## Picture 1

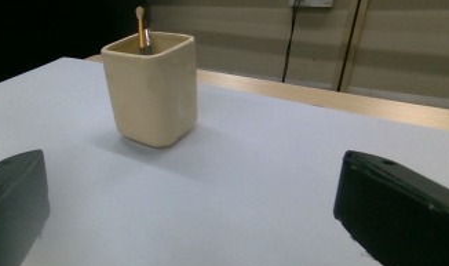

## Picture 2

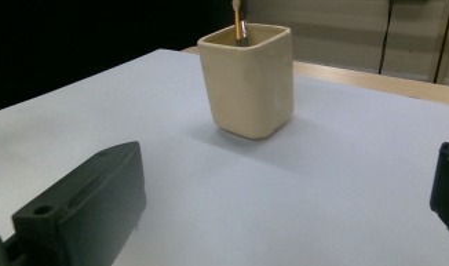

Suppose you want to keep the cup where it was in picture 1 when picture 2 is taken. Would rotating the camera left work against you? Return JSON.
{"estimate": "yes"}

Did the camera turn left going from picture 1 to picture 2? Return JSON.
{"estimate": "yes"}

